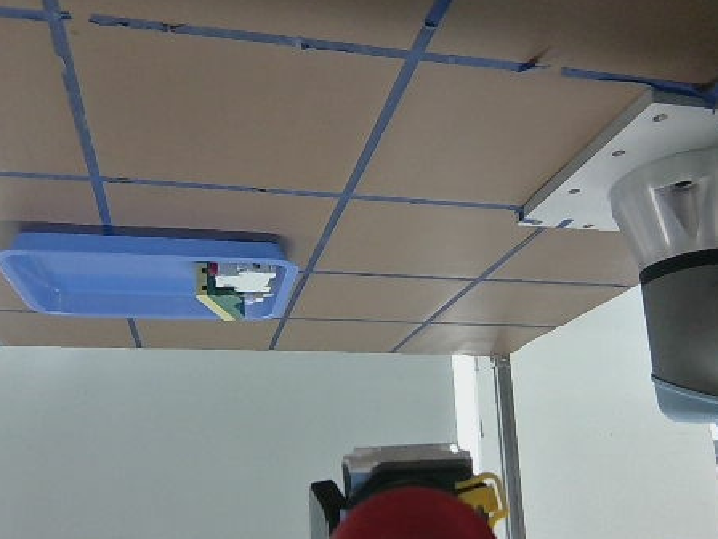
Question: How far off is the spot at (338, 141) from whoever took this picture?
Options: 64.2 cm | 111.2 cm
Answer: 64.2 cm

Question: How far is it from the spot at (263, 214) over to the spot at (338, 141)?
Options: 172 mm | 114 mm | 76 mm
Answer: 172 mm

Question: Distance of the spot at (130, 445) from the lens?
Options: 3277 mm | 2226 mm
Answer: 2226 mm

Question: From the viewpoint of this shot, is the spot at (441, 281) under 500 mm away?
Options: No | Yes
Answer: No

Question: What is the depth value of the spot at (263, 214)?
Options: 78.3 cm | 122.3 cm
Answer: 78.3 cm

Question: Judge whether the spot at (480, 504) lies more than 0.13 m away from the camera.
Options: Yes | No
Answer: Yes

